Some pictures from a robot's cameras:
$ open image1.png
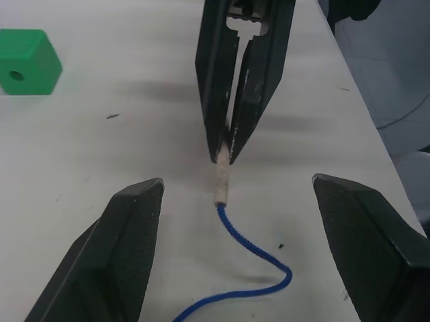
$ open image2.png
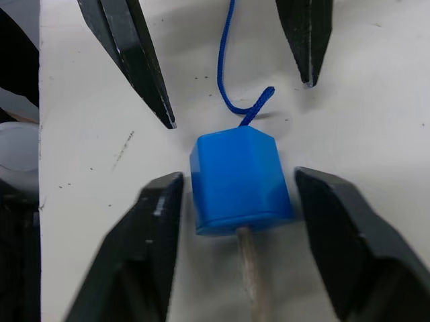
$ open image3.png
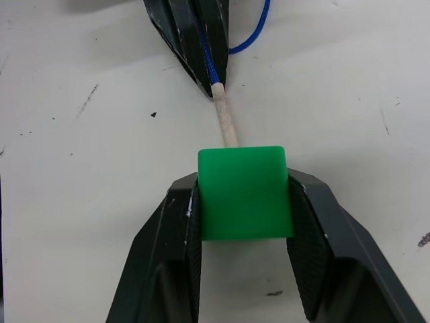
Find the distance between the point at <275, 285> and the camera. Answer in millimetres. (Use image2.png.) 85mm
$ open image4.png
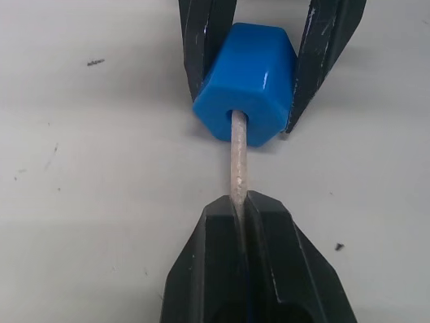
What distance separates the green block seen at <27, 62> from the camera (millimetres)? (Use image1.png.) 154mm
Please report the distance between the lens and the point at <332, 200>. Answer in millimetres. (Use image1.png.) 87mm
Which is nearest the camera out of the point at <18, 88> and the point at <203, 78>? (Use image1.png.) The point at <203, 78>
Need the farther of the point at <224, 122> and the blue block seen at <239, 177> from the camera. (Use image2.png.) The point at <224, 122>
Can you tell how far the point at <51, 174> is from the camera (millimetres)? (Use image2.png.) 119mm
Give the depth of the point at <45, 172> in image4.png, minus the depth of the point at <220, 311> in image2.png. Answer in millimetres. 25mm
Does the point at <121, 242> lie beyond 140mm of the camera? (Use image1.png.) No
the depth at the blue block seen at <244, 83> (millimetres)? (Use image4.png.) 97mm
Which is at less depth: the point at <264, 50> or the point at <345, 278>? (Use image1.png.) The point at <345, 278>
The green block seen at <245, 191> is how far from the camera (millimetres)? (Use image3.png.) 80mm
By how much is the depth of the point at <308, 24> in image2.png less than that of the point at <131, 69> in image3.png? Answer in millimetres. 38mm
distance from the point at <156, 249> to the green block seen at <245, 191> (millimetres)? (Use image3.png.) 32mm
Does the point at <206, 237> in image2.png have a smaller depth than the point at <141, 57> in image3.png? Yes
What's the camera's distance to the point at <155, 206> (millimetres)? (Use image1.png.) 92mm
